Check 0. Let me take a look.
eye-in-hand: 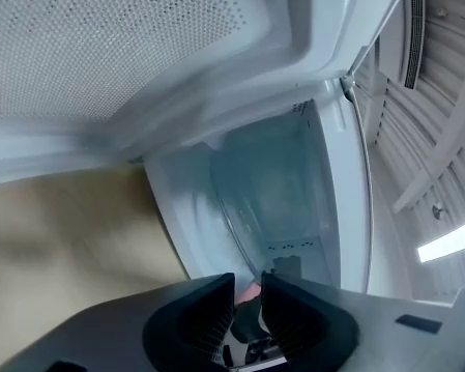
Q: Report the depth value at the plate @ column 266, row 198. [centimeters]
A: 41.8
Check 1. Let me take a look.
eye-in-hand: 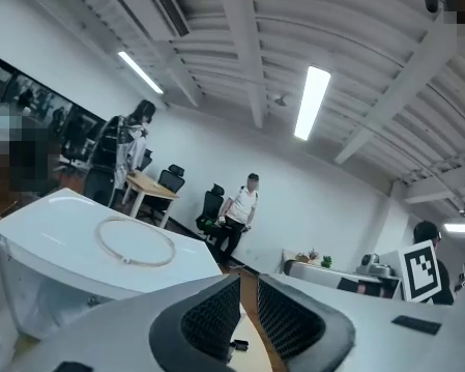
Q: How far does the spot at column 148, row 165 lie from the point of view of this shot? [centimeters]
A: 355.9
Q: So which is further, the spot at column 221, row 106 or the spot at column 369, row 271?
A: spot at column 221, row 106
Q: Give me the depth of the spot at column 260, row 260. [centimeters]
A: 261.4
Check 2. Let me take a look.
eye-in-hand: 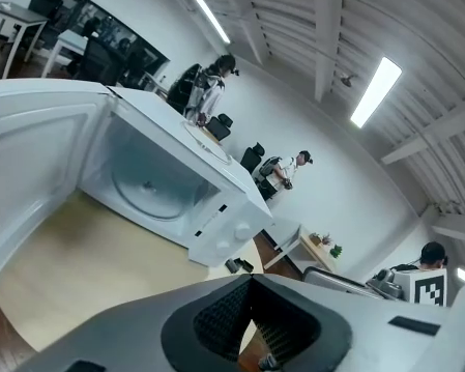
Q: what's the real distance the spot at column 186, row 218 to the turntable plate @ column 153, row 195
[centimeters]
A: 12.3
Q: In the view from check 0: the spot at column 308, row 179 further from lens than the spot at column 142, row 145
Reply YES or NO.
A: YES
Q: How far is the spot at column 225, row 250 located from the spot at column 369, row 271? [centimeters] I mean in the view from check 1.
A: 277.8
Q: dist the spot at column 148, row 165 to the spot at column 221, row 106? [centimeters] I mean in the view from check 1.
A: 215.3
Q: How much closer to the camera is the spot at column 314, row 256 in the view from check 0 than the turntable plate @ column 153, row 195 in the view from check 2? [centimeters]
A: 14.9
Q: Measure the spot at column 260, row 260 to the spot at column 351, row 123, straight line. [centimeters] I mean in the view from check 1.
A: 276.8
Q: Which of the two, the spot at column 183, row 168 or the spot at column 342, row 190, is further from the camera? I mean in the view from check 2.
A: spot at column 342, row 190
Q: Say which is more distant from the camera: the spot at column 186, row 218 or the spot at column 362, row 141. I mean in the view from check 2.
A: spot at column 362, row 141
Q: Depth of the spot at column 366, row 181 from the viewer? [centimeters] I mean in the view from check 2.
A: 219.1
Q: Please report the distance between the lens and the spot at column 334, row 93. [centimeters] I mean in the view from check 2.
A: 238.7
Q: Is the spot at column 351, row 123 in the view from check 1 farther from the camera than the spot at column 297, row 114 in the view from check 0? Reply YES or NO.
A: YES
